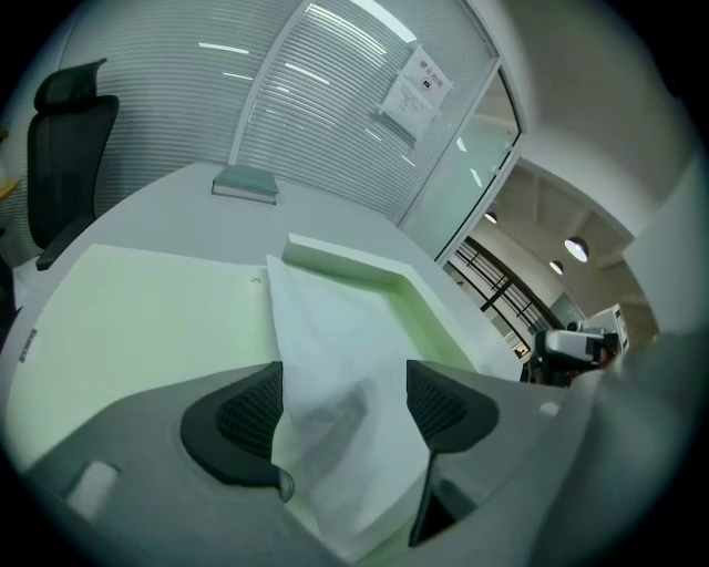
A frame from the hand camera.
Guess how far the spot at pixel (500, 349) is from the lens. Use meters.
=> Close to 0.356 meters.
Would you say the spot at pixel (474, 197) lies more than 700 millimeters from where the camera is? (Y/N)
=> Y
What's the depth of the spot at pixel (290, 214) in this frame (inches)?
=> The camera is 15.9 inches from the spot at pixel (290, 214).
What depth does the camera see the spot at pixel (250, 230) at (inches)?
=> Around 10.8 inches.
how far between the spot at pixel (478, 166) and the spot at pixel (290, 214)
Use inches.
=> The distance is about 65.1 inches.
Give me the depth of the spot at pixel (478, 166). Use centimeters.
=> Estimated at 108.6 centimeters.
